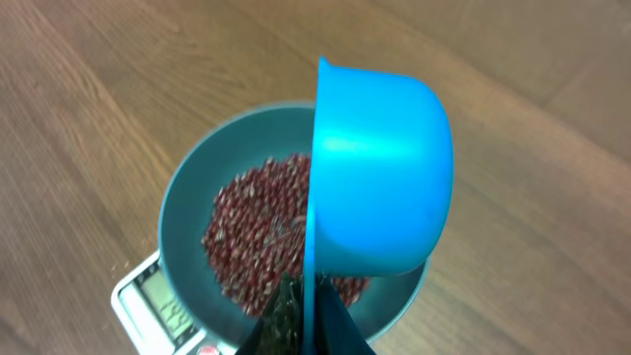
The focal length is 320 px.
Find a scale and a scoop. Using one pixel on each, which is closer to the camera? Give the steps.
Scale: pixel (161, 329), depth ~ 24.0 cm
Scoop: pixel (382, 156), depth ~ 9.5 cm
Depths: 9.5 < 24.0
Closer to the camera: scoop
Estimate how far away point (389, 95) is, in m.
0.105
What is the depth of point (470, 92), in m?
0.398
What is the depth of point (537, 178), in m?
0.341
